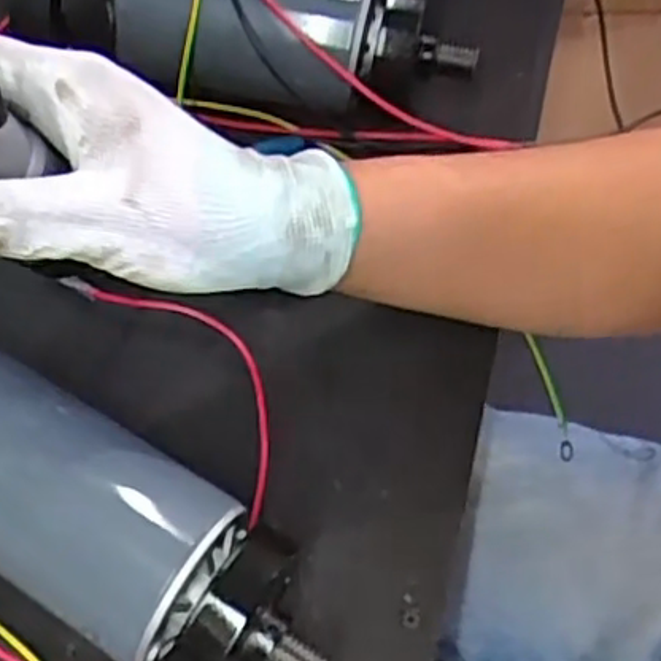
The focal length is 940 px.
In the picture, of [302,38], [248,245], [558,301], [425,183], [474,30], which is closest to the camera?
[248,245]

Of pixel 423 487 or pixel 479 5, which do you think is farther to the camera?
pixel 479 5

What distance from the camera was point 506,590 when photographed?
0.547m

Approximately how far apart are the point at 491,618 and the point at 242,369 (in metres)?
0.233

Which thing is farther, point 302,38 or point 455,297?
point 302,38

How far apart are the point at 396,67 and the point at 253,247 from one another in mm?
185

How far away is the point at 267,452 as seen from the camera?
1.355ft

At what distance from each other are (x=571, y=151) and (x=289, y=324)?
14.2 centimetres

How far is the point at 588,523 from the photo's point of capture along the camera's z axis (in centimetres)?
54.1

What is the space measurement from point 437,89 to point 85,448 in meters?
0.287

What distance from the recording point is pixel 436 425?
1.387 feet

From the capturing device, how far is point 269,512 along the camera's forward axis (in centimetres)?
39.9

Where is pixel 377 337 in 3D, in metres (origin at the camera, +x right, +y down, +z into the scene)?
(0.021, 0.003, 0.440)

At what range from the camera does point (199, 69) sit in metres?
0.472

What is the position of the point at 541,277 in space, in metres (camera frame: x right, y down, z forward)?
(0.085, -0.022, 0.400)

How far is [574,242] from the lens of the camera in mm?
395

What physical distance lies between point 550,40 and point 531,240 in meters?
0.206

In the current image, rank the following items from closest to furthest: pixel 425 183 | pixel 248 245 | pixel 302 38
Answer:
pixel 248 245 → pixel 425 183 → pixel 302 38

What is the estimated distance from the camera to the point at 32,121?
310 mm

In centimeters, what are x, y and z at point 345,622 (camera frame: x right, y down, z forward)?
(0.5, 11.7, 38.4)

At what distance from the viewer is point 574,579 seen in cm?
53.8

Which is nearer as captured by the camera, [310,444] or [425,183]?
[425,183]

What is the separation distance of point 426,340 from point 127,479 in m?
0.157
